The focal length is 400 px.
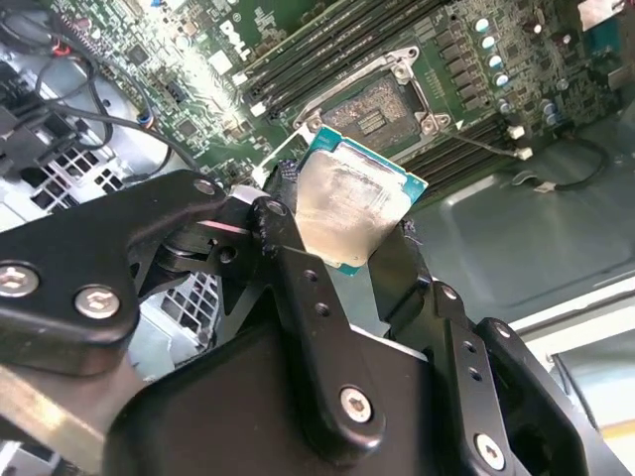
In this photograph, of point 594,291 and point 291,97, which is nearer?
point 594,291

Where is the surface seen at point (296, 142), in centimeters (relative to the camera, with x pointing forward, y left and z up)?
(30.8, 1.5, 7.3)

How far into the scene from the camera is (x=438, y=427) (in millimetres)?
73

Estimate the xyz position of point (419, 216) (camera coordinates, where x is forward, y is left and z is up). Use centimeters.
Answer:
(33.7, -8.8, 1.7)

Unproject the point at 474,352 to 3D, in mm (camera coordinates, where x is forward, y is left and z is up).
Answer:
(92, -37, -27)

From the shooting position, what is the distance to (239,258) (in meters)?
0.109

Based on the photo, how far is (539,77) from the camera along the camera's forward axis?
0.276 metres

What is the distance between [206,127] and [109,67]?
0.077 m

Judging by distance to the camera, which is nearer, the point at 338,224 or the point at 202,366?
the point at 202,366

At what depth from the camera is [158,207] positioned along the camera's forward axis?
88 mm

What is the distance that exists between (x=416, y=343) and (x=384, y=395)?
0.105 feet

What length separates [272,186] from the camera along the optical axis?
0.458ft

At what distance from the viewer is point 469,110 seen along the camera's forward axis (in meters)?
0.290

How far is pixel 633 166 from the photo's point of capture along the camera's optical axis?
0.246 meters

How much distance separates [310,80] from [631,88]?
216 millimetres

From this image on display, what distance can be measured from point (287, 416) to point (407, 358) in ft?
0.118

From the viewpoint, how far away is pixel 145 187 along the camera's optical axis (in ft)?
0.301

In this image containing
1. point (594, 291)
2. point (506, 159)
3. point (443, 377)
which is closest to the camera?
point (443, 377)

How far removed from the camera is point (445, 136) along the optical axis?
0.302 meters

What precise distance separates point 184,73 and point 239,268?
223 mm

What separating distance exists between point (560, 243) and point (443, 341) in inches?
7.62

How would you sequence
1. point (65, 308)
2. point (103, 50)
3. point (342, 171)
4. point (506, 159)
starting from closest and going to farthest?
point (65, 308), point (342, 171), point (103, 50), point (506, 159)

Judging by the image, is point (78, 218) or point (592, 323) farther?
point (592, 323)
